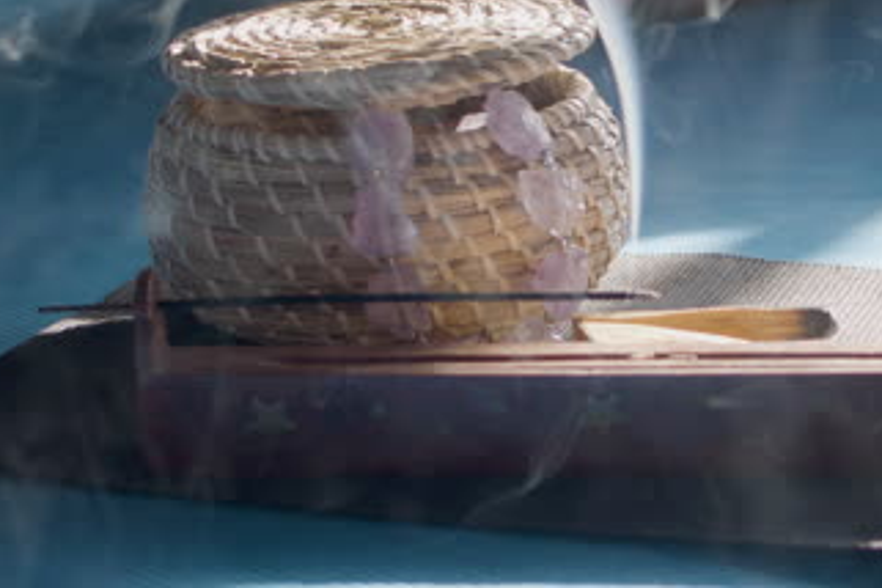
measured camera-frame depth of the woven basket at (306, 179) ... 65.6 centimetres
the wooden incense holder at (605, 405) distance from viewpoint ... 61.7 centimetres
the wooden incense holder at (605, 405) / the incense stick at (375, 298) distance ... 8.6 centimetres
